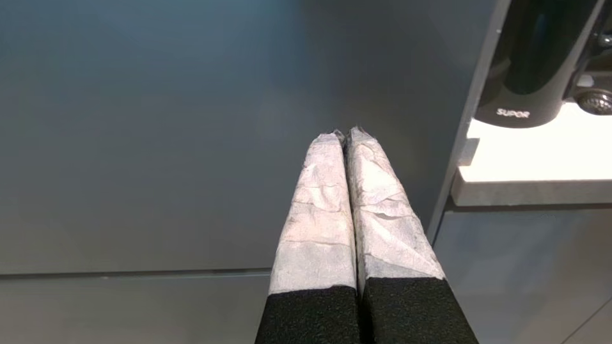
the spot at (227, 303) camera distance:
46.4 cm
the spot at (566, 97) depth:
47.3 cm
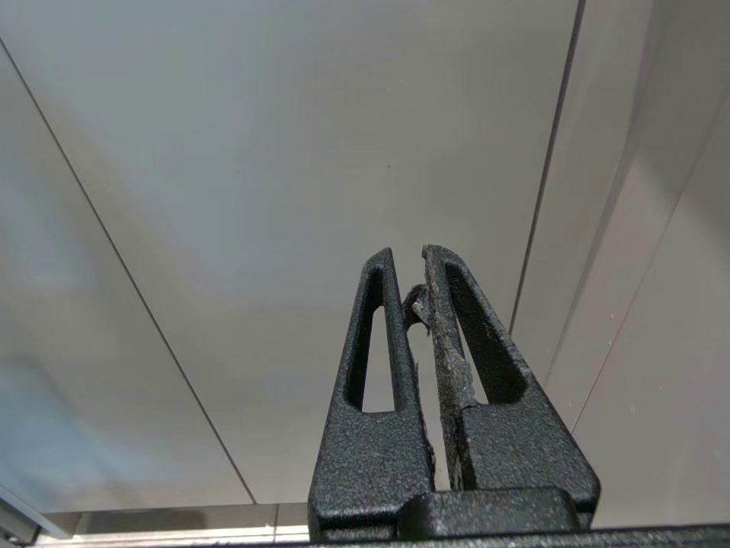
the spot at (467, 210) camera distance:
35.1 cm
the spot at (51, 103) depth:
29.7 cm
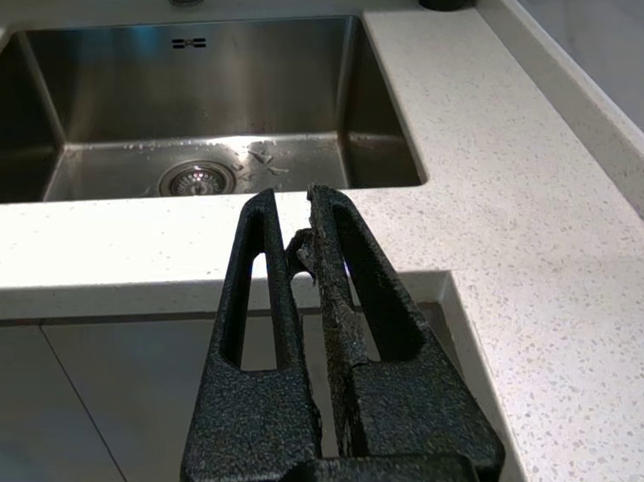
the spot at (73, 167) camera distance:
83.1 cm
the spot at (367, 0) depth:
78.9 cm
